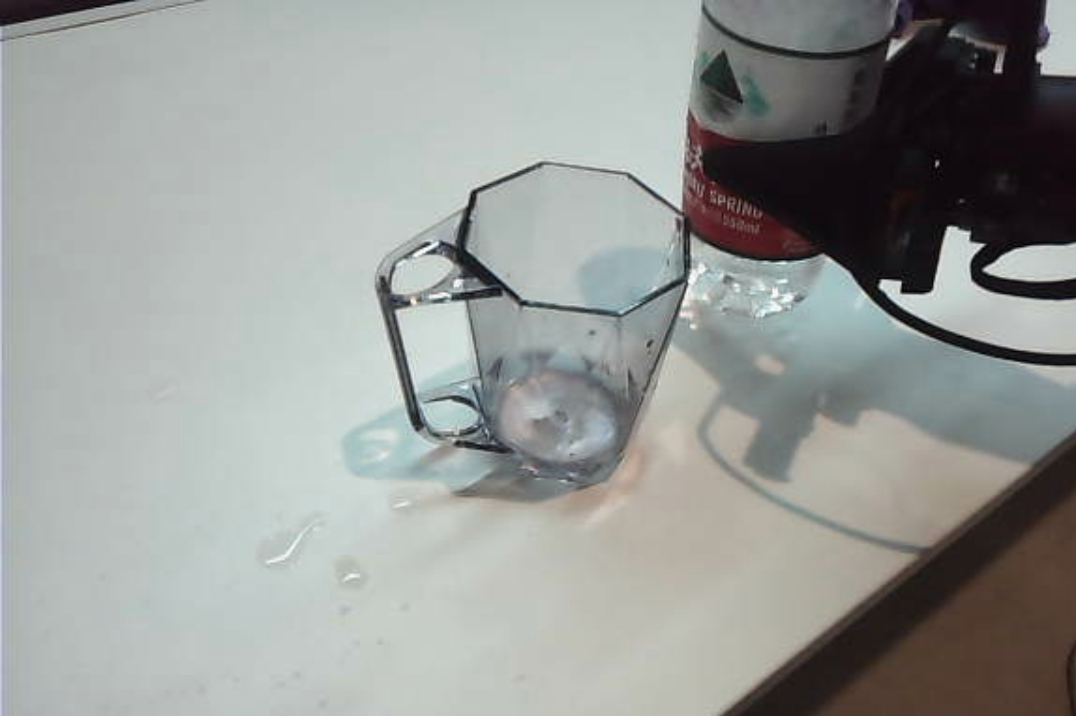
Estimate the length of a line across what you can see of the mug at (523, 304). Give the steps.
Physical span ~ 11.3 cm
Endpoints: (477, 449), (568, 165)
Span in pixels = sqrt((568 - 477)**2 + (449 - 165)**2) = 298 px
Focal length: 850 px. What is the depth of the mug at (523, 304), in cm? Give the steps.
Distance from the camera = focal length * physical span / span in pixels = 850 * 11.3 / 298 = 32.2 cm
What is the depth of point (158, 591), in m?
0.30
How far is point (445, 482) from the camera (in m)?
0.34
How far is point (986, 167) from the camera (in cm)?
29.8
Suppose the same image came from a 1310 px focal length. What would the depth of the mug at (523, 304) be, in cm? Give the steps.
Distance from the camera = focal length * physical span / span in pixels = 1310 * 11.3 / 298 = 49.7 cm
